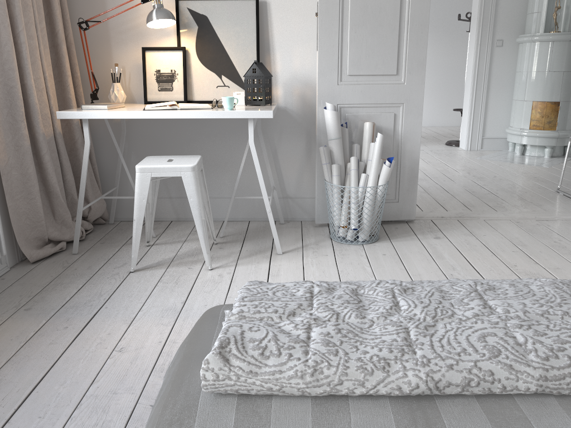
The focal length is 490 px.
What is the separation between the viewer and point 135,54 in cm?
305

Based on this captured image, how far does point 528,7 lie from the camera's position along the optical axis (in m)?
5.53

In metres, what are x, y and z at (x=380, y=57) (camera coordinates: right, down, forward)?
(0.56, -0.92, 2.93)

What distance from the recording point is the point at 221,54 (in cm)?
298

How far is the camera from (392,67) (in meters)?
2.96

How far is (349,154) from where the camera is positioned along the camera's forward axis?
2.99 metres

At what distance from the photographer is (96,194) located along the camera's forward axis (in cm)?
310

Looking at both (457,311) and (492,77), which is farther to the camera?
(492,77)

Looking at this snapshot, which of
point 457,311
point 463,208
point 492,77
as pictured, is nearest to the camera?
point 457,311

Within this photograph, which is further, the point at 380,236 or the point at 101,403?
the point at 380,236

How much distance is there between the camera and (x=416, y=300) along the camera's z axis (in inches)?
31.9

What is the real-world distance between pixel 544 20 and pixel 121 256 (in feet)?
16.7

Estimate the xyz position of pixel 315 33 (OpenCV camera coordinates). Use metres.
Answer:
(0.18, -1.09, 3.00)

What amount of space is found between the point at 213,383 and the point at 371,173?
7.55 ft

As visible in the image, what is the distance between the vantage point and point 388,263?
2.57 meters

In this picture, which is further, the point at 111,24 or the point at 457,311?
the point at 111,24

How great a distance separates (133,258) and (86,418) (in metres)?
1.11

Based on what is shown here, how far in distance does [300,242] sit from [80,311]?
1280 millimetres

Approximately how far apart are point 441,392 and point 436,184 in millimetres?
3916

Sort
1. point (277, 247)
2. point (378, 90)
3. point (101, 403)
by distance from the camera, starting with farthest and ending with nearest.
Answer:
point (378, 90)
point (277, 247)
point (101, 403)

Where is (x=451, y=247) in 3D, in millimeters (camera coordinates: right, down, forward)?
(942, 198, 2807)

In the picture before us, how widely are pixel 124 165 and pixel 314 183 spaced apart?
119 centimetres

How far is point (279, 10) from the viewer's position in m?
2.96
